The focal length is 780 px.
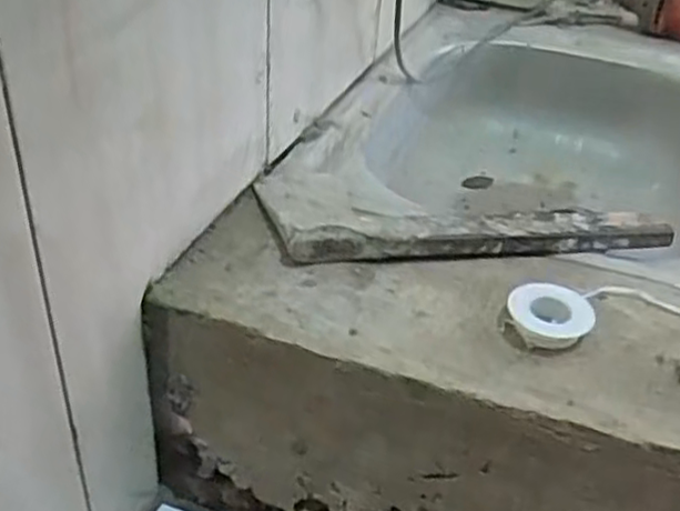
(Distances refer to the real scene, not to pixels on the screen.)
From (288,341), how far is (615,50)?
650mm

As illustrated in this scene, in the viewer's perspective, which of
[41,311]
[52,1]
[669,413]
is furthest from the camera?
[669,413]

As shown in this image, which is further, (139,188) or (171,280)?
(171,280)

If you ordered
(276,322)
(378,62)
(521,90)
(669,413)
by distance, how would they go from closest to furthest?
(669,413) < (276,322) < (378,62) < (521,90)

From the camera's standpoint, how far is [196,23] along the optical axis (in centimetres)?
45.6

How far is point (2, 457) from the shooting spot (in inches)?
14.87

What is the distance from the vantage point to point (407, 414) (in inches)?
17.41

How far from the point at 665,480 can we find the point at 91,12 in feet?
1.197

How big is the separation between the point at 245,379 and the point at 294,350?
4.5 cm

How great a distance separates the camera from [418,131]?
2.920 feet

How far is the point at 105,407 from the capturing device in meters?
0.457

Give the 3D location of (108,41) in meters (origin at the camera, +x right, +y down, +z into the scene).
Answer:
(-0.110, -0.101, 0.376)

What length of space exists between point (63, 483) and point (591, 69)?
29.10 inches

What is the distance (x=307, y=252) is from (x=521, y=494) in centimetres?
19.6

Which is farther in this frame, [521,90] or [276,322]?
[521,90]

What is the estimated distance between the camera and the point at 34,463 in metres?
0.406

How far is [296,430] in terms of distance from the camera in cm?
48.2

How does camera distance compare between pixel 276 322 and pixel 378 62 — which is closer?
pixel 276 322

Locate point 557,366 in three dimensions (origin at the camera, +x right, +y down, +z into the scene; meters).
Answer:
(0.126, 0.064, 0.446)

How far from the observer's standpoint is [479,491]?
17.73 inches

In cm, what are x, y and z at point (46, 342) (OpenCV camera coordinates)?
(-14.3, 4.2, 38.7)

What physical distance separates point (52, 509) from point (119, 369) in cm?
8.3

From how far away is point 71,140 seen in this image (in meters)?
0.365
